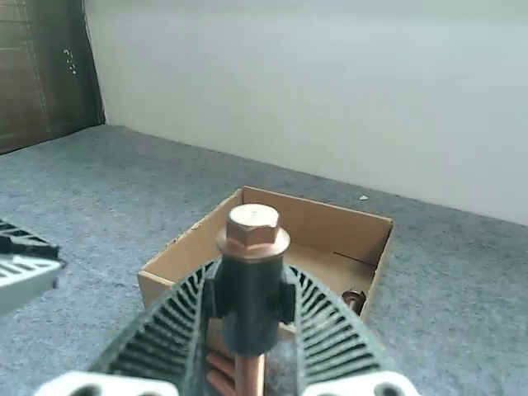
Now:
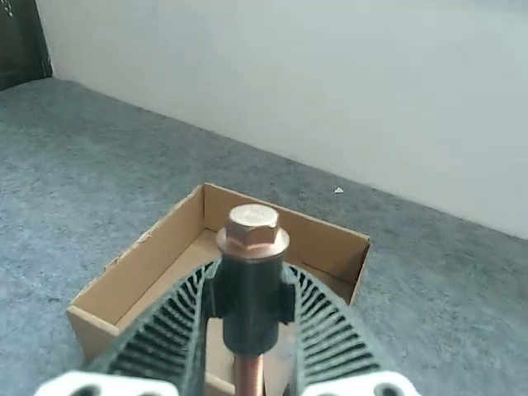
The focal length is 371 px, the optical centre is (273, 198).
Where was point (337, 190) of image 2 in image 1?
[361, 197]
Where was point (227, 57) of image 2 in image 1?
[257, 91]
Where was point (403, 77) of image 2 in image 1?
[412, 90]
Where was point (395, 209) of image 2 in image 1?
[417, 210]
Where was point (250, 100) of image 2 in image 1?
[278, 126]
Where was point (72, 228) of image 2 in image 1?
[130, 234]
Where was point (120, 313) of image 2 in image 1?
hidden
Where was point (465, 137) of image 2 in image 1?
[474, 137]
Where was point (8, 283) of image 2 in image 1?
[81, 274]
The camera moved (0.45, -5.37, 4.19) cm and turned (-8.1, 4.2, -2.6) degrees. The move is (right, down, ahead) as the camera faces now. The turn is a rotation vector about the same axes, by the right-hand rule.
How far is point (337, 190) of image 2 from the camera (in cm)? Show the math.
Same point in image 1: (361, 197)
Lens distortion: small
With the camera's turn undone = (361, 197) rotated by (8.1, -4.2, 2.6) degrees = (335, 148)
Parallax in y = 148 - 190 = -42 px
Pixels from centre = 148 - 198 = -50 px
Depth = (focal length * move down - pixels from centre * move ahead) / parallax = (371 * (-5.37) - (-50) * 4.19) / (-42) = (-1992.27 - (-209.5)) / (-42) = -1782.77 / (-42) = 42.4 cm
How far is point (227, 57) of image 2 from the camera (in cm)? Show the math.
Same point in image 1: (257, 91)
Lens distortion: small
With the camera's turn undone = (257, 91) rotated by (8.1, -4.2, 2.6) degrees = (234, 29)
Parallax in y = 29 - 57 = -28 px
Pixels from centre = 29 - 198 = -169 px
Depth = (focal length * move down - pixels from centre * move ahead) / parallax = (371 * (-5.37) - (-169) * 4.19) / (-28) = (-1992.27 - (-708.11)) / (-28) = -1284.16 / (-28) = 45.9 cm
